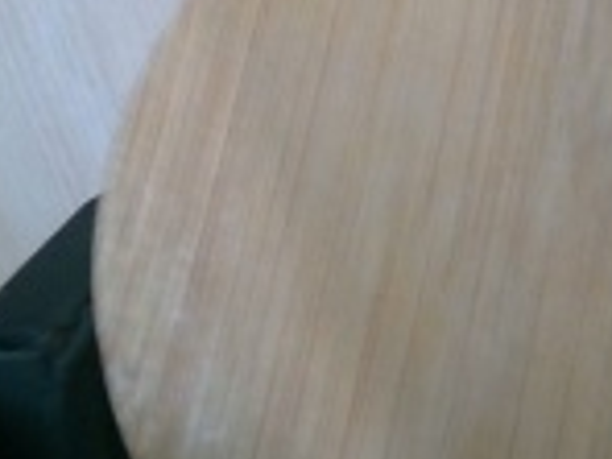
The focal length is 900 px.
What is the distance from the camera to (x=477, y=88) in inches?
2.55

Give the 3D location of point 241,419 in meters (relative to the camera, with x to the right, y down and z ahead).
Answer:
(-0.004, 0.013, 0.066)

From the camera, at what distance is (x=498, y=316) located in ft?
0.208

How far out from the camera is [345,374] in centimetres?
6.5

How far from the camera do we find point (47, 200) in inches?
9.17

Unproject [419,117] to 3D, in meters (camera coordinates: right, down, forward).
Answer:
(0.008, -0.008, 0.065)

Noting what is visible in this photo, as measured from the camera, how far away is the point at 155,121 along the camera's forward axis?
68 millimetres

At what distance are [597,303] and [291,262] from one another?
0.073 feet

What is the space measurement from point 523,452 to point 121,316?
0.099 ft

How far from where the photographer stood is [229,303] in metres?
0.067

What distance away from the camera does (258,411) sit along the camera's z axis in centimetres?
6.6

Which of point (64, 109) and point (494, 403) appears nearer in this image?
point (494, 403)

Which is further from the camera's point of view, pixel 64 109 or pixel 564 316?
pixel 64 109

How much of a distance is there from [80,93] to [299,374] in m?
0.184

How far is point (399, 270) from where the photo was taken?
0.065 meters

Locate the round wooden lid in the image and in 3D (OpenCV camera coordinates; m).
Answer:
(543,241), at (0.017, 0.001, 0.063)
